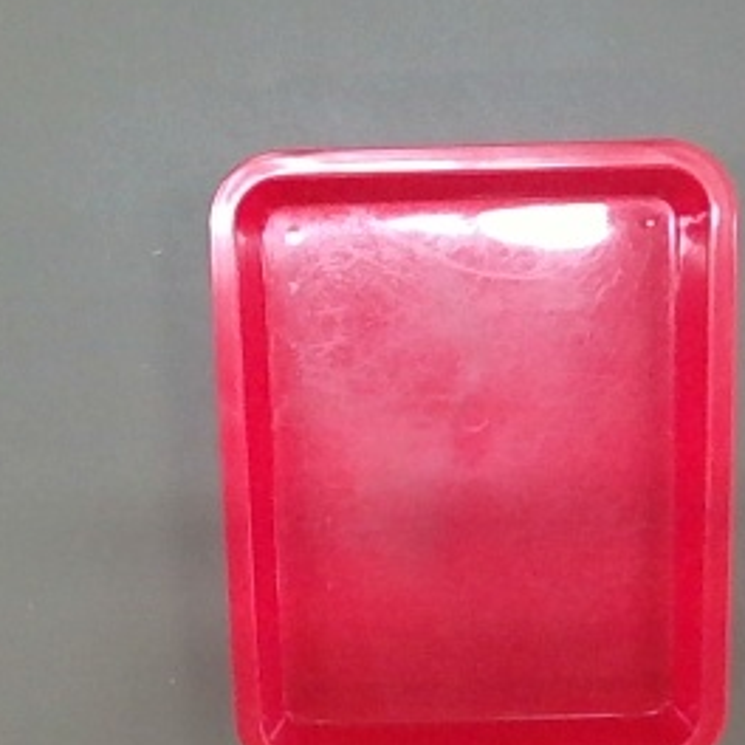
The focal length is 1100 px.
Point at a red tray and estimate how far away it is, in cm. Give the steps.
Location: (478, 342)
Edge pixels: (226, 469), (731, 456)
Size in pixels = sqrt((731 - 226)^2 + (469 - 456)^2) = 505 px
Actual size ≈ 26.3 cm
Depth = focal length * actual size / size in pixels = 1100 * 26.3 / 505 = 57.3 cm
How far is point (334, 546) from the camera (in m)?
0.601
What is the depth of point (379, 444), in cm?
59.2
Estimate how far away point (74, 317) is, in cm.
58.4
